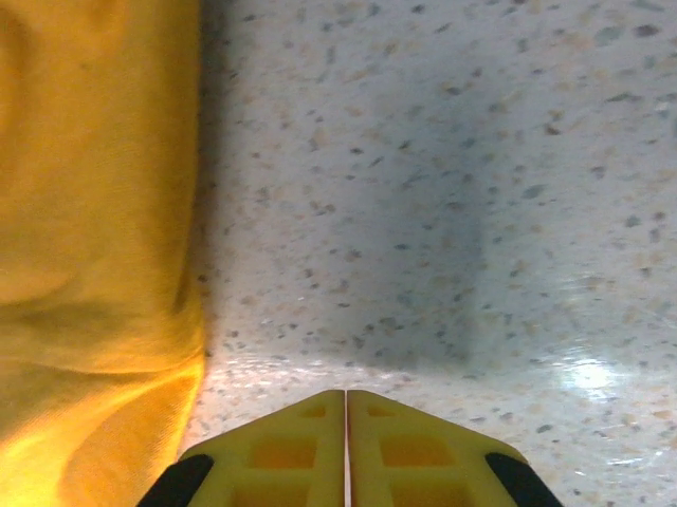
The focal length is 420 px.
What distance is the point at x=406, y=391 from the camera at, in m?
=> 0.105 m
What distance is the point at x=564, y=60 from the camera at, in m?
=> 0.079 m
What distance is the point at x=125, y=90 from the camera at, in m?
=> 0.089 m
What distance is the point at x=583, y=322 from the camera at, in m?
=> 0.092 m
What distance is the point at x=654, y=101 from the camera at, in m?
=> 0.078 m
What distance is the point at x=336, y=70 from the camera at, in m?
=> 0.088 m
